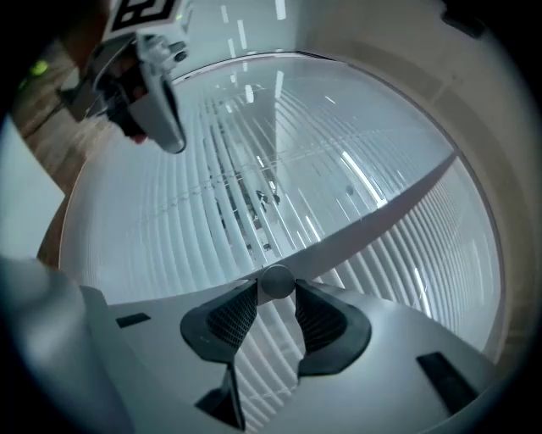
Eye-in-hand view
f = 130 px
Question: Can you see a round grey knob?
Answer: yes

